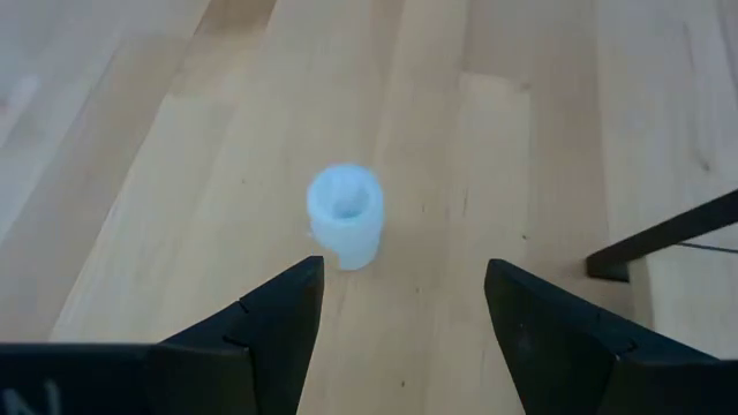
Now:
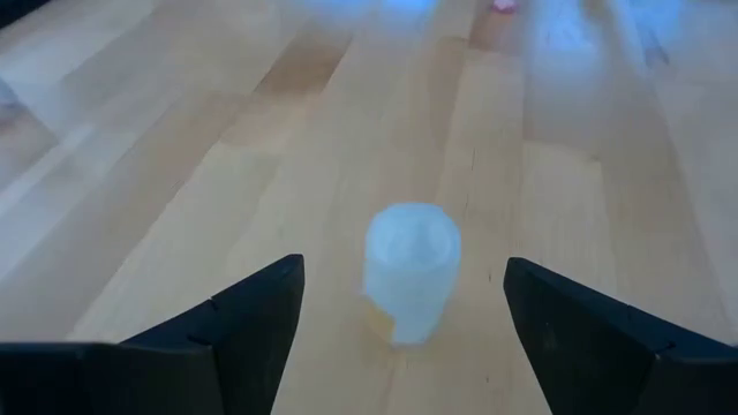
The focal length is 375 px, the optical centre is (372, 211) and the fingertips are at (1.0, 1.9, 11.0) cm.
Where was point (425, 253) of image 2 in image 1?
[356, 208]
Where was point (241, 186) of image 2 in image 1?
[198, 139]
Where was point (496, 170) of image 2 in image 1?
[433, 104]
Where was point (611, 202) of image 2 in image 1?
[534, 130]
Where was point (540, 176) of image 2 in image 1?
[473, 109]
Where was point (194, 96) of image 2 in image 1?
[134, 41]
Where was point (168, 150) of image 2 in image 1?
[121, 106]
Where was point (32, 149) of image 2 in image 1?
out of view
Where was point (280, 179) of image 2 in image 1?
[233, 128]
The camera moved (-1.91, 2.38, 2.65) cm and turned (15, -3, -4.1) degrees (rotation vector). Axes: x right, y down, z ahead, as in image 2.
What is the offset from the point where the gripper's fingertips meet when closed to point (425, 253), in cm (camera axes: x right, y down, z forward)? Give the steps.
In image 1: (356, 208)
Lens distortion: small
Without the rotation = (356, 208) rotated by (-15, 3, 4.1) degrees = (372, 308)
Parallax in y = 308 - 253 = 55 px
Pixels from centre = 308 - 211 = 97 px
Depth = (focal length · move down - pixels from centre · move ahead) / parallax = (375 · 2.38 - 97 · 2.65) / 55 = (892.5 - 257.05) / 55 = 635.45 / 55 = 11.6 cm
Right of the camera = (x - centre x) · depth / focal length = (425 - 372) · 11.6 / 375 = 1.6 cm
Down from the camera = (y - centre y) · depth / focal length = (253 - 211) · 11.6 / 375 = 1.3 cm
Offset = (right, down, depth) - fingertips = (1.6, 1.3, 11.6) - (1.0, 1.9, 11.0) = (0.6, -0.6, 0.6) cm
Would the fingertips close on that exact spot? maybe
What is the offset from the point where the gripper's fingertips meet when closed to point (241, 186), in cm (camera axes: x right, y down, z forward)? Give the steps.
In image 1: (198, 139)
Lens distortion: small
Without the rotation = (198, 139) rotated by (-15, 3, 4.1) degrees = (226, 227)
Parallax in y = 227 - 186 = 41 px
Pixels from centre = 227 - 211 = 16 px
Depth = (focal length · move down - pixels from centre · move ahead) / parallax = (375 · 2.38 - 16 · 2.65) / 41 = (892.5 - 42.4) / 41 = 850.1 / 41 = 20.7 cm
Right of the camera = (x - centre x) · depth / focal length = (241 - 372) · 20.7 / 375 = -7.2 cm
Down from the camera = (y - centre y) · depth / focal length = (186 - 211) · 20.7 / 375 = -1.4 cm
Offset = (right, down, depth) - fingertips = (-7.2, -1.4, 20.7) - (1.0, 1.9, 11.0) = (-8.2, -3.3, 9.7) cm
Would the fingertips close on that exact spot? no
